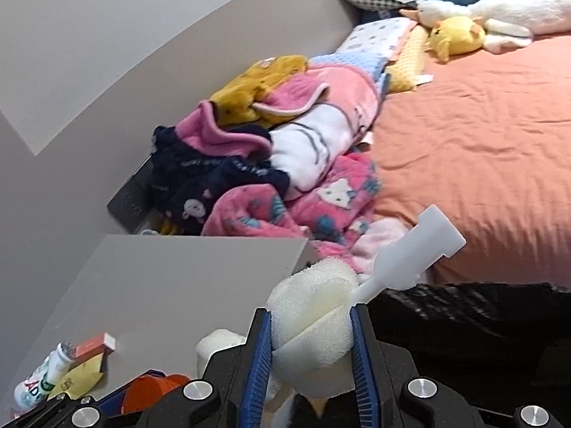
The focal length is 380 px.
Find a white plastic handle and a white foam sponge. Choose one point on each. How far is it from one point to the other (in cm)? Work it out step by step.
White plastic handle: at (418, 258), depth ≈ 11.9 cm
White foam sponge: at (311, 340), depth ≈ 11.0 cm
Difference in the image plane ≈ 4.2 cm
Depth difference = 11.9 - 11.0 = 0.9 cm
Straight-line distance = √(difference in the image plane² + depth difference²) = √(4.2² + 0.9²) = 4.3 cm
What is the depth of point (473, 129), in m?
0.849
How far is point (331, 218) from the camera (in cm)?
68.9
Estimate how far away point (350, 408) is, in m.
0.454
